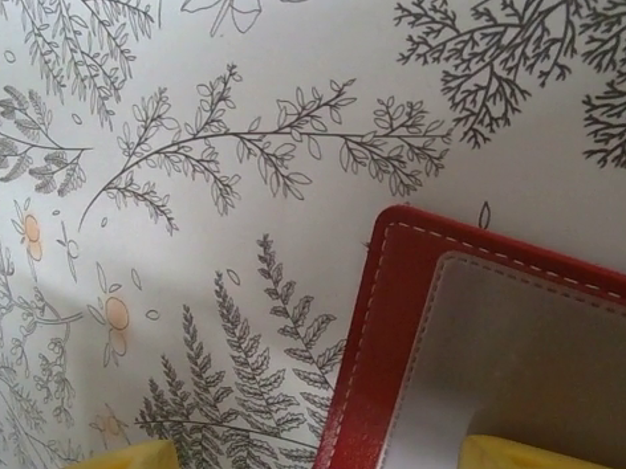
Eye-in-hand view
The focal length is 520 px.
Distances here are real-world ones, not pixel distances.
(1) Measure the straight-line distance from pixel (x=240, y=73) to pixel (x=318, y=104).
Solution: Somewhere around 0.024 m.
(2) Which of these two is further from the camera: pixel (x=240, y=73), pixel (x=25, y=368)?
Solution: Pixel (x=25, y=368) lies farther out.
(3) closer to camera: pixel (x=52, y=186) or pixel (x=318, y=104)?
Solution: It looks like pixel (x=318, y=104) is nearer.
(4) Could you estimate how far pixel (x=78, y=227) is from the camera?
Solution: It's roughly 0.173 m from the lens.
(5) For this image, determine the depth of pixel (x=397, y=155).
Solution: Approximately 0.100 m.
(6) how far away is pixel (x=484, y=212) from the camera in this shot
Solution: 0.091 m, roughly.
